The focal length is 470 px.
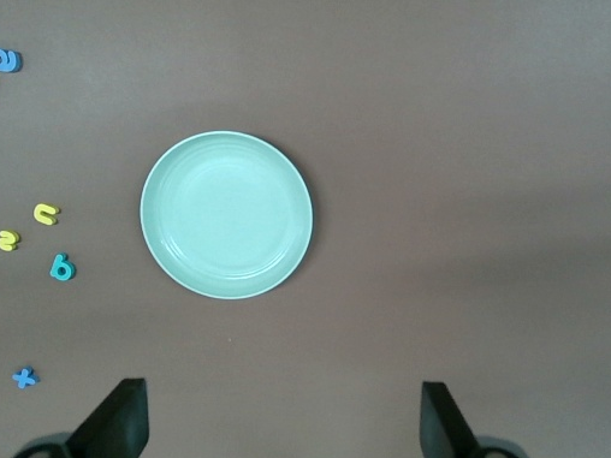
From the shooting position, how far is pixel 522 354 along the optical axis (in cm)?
59.1

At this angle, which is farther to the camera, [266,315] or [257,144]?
[266,315]

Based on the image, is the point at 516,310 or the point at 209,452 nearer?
the point at 516,310

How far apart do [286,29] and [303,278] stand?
0.953 ft

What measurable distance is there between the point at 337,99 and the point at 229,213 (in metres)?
0.18

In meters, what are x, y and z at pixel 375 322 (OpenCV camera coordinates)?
(0.089, 0.119, 0.589)

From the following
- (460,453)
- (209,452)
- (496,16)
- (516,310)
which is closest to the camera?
(460,453)

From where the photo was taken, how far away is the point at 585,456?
2.045 feet

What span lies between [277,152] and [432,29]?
0.22 metres

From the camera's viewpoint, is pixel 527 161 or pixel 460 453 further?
pixel 527 161

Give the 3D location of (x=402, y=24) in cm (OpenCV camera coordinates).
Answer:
(10.6, -22.5, 50.4)

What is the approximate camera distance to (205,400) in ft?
2.06

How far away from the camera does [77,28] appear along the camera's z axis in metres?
0.52

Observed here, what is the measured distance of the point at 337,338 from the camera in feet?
1.96

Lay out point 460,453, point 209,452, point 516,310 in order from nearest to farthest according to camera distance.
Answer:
1. point 460,453
2. point 516,310
3. point 209,452

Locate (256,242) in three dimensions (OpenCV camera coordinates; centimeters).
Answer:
(-5.9, 1.6, 56.6)

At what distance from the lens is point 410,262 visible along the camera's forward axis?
0.57m

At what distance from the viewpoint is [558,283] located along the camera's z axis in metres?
0.57

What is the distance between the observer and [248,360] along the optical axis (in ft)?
2.00

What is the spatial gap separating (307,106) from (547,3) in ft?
0.94

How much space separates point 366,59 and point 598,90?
26.6 centimetres

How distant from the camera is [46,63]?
53.1 centimetres
